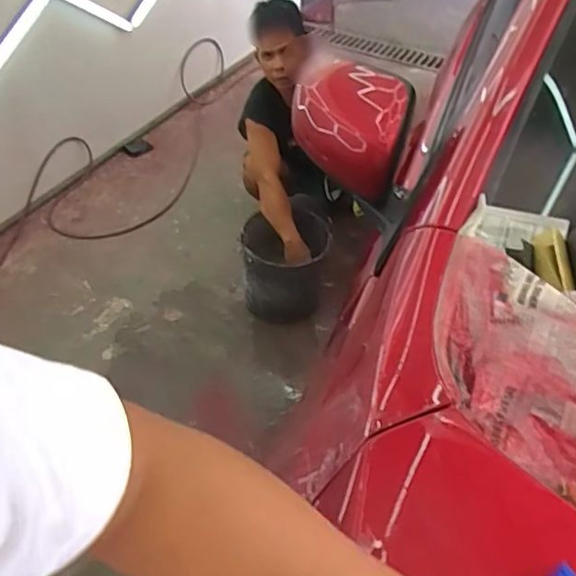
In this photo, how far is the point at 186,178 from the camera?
2.487 meters

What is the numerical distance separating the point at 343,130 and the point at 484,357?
0.479 meters

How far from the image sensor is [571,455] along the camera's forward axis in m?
0.482

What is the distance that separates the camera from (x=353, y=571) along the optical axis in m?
0.369

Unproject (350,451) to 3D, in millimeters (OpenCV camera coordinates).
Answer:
(56, 147, 514)

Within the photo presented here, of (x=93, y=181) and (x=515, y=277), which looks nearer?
(x=515, y=277)

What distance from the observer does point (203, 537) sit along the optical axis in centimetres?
36.7

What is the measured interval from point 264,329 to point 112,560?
1.570 m

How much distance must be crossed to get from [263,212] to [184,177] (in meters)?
0.651

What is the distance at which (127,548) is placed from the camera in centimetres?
35.7

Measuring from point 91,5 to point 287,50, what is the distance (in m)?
1.385

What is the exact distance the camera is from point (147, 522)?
0.358 m

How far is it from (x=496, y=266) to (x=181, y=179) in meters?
2.109

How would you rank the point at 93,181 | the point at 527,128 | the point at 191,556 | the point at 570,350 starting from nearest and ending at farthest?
the point at 191,556 < the point at 570,350 < the point at 527,128 < the point at 93,181

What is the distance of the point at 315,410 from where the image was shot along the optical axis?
2.070 ft

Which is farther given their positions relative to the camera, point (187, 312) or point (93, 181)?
point (93, 181)

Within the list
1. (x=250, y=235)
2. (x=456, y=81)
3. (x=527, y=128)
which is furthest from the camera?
(x=250, y=235)

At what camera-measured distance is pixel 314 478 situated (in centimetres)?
53.8

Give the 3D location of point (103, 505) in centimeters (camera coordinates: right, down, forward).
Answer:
(-10.3, 12.1, 31.9)

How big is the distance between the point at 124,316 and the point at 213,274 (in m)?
0.365

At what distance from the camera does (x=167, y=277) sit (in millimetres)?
2234

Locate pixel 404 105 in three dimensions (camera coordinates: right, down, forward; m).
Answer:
(0.161, -0.253, 0.761)

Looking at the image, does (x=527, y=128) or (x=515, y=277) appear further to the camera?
(x=527, y=128)
